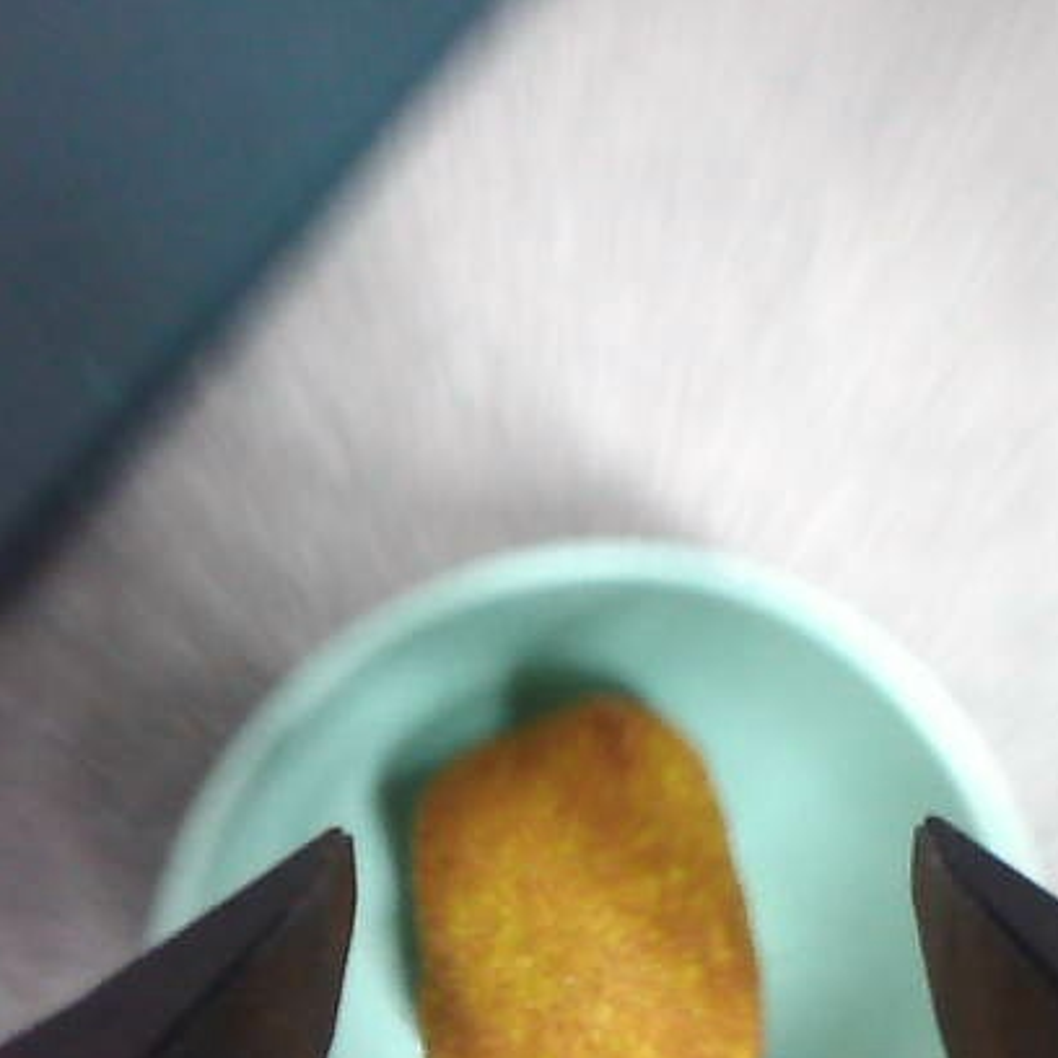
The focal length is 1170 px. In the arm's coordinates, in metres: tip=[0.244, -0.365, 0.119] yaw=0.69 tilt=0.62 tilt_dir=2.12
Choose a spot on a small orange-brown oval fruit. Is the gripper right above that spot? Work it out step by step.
Small orange-brown oval fruit: pixel (587, 937)
Where the gripper would land: (615, 863)
Error right in the image ≈ -0.004 m
Error up in the image ≈ -0.010 m
Image right, in the arm's axes = (cos(yaw), sin(yaw)) = (cos(0.69), sin(0.69)) = (0.771, 0.637)
Image up, in the arm's axes = (-sin(yaw), cos(yaw)) = (-0.637, 0.771)
Move = error right × image right + error up × image up = -0.004 × (0.771, 0.637) + (-0.010) × (-0.637, 0.771) = (0.003, -0.010) m
Goal = tip + move = (0.244, -0.365) + (0.003, -0.010) = (0.247, -0.375) m
Length of the move = √(0.003² + (-0.010)²) = 0.010 m
Lined up (within 0.02 m)? 0.010 < 0.02, so yes
